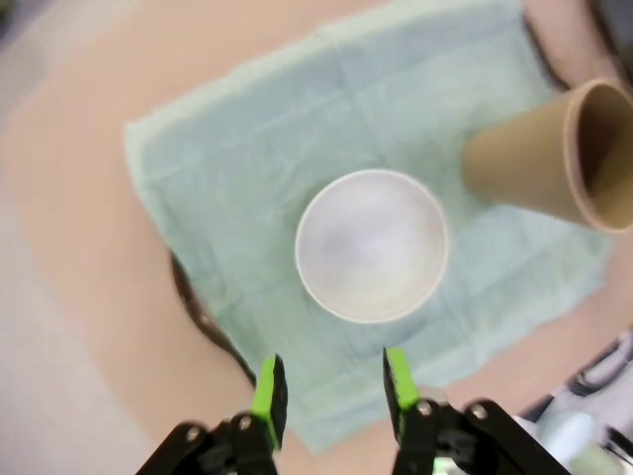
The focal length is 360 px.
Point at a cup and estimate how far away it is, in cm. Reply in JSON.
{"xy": [553, 157], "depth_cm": 16.4}
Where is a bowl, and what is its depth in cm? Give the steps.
Position in the image: (372, 246)
Edges: (371, 169), (371, 324)
Size in the image = 324 − 169 = 155 px
Physical size ≈ 12.7 cm
Depth = focal length × physical size / size in the image = 360 × 12.7 / 155 = 29.5 cm
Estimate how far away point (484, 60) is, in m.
0.286
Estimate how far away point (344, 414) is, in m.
0.347
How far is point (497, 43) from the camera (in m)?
0.282
